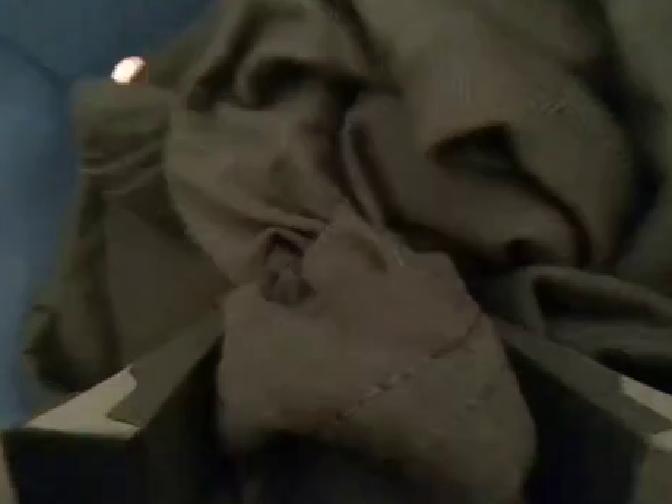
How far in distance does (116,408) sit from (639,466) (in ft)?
0.224

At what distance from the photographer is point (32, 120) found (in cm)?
18.4

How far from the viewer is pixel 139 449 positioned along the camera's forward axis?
0.188ft

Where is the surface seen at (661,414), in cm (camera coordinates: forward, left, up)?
(6.5, -4.4, -2.2)

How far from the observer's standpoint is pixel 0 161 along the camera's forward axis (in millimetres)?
166

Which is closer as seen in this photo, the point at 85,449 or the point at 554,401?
the point at 85,449

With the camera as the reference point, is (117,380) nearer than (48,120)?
Yes

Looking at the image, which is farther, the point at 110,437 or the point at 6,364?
the point at 6,364

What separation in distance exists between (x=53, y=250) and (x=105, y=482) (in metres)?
0.139

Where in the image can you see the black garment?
[386,352]

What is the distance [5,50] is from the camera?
0.185 m

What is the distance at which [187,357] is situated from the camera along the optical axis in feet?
0.256

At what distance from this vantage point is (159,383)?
6.8 cm

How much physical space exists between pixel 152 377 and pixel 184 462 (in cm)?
1.5

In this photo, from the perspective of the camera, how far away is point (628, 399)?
0.069m

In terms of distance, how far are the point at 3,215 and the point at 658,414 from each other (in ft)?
0.612

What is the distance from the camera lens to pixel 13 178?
166mm

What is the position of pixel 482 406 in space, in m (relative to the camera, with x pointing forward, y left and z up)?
(0.071, -0.022, -0.023)
